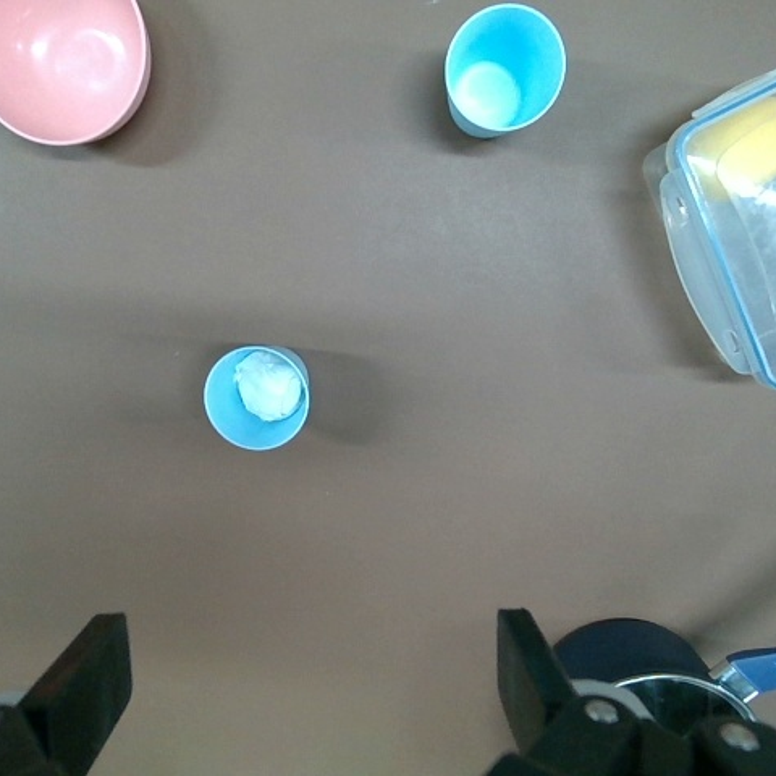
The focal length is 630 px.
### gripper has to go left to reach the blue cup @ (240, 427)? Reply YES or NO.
YES

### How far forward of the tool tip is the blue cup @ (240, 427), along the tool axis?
32.6 cm

